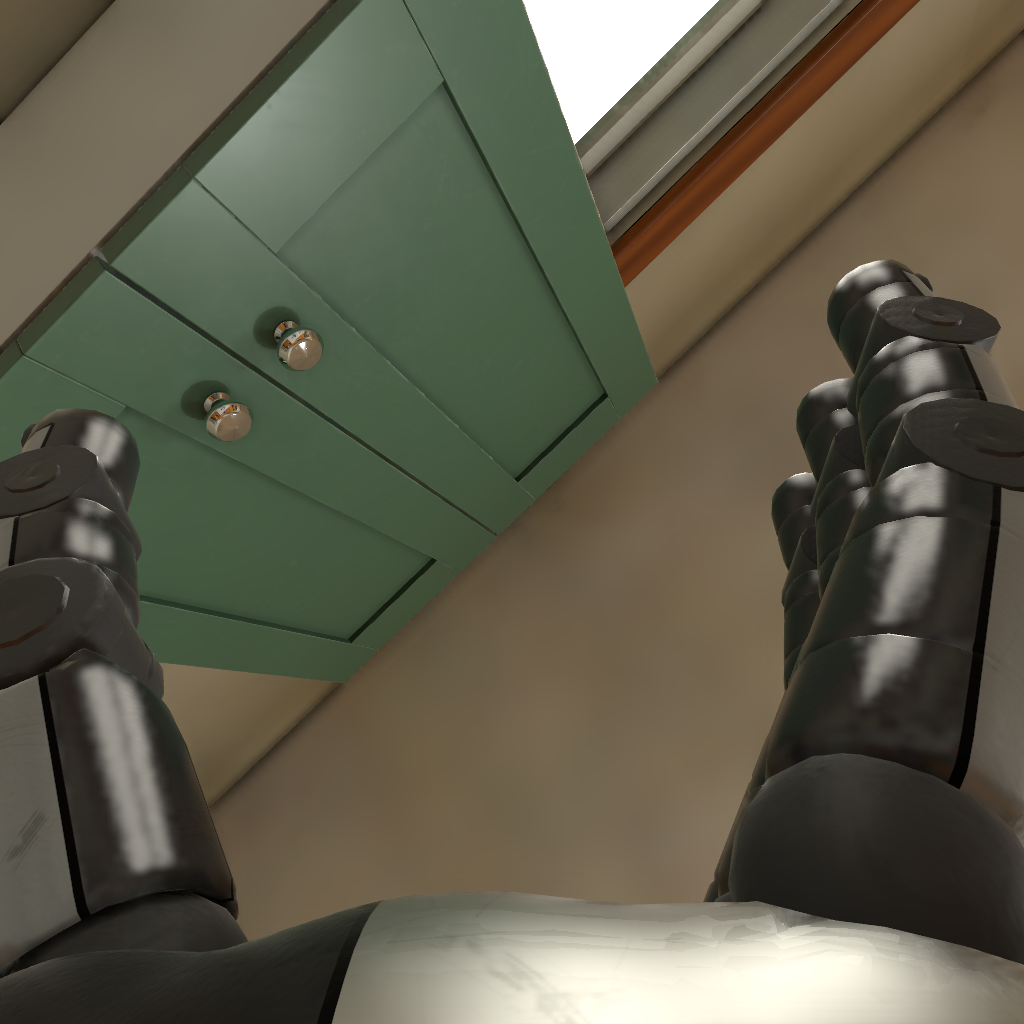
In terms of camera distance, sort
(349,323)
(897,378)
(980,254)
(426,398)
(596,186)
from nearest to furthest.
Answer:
(897,378)
(349,323)
(426,398)
(596,186)
(980,254)

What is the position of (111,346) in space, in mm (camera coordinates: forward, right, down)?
(416, -250, -103)

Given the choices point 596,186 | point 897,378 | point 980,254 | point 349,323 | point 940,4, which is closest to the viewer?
point 897,378

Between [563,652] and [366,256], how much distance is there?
91.8 centimetres

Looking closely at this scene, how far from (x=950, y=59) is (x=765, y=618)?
1.069 metres

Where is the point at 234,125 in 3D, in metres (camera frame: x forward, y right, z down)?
(0.378, -0.157, -0.219)

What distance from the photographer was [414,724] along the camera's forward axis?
133.0 centimetres

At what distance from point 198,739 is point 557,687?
0.668 meters

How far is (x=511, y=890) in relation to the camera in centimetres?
117.2

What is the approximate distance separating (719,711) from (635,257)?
75.4cm

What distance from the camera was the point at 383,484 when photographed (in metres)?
0.678

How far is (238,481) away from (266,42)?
31.8 cm

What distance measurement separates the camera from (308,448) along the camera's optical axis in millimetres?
579

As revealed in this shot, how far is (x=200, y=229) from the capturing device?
0.400 metres

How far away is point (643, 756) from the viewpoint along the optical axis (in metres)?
1.158

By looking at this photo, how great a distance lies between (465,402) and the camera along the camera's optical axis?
0.682 metres

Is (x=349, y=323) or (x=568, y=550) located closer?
(x=349, y=323)

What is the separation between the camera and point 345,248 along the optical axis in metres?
0.478

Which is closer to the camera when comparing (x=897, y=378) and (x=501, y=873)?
(x=897, y=378)

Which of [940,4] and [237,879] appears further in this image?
[237,879]

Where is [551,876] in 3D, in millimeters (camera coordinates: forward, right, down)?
(1155, 68, 632)

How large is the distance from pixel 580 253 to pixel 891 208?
1004mm

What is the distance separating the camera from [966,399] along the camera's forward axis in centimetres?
7.8
